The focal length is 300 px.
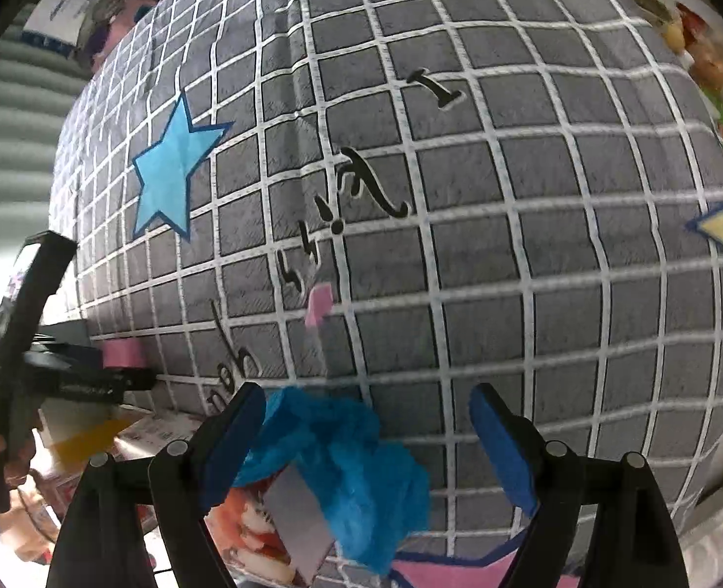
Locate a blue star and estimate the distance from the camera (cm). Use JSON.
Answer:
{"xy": [171, 169], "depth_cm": 18.7}

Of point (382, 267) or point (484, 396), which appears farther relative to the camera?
point (382, 267)

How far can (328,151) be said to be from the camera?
0.486ft

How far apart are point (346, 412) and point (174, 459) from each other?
95 mm

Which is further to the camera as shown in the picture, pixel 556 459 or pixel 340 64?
pixel 340 64

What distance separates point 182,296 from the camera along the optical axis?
0.623ft

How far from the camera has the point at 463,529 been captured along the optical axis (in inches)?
5.60

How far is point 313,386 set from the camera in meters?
0.162

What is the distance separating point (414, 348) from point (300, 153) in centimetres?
12.0

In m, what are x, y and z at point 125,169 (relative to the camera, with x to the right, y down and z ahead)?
(-0.230, -0.123, 0.210)

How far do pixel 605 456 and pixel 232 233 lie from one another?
0.860ft

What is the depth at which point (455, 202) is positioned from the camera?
13.3 cm

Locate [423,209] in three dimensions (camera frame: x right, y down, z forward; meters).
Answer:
(0.029, -0.040, 0.138)

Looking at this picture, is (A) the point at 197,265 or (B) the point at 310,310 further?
(A) the point at 197,265

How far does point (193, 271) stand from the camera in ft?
0.605

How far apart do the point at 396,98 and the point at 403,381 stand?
14.7 centimetres

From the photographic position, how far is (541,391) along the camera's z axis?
0.126 m

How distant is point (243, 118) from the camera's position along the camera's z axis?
0.163 metres

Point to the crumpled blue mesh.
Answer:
(343,465)
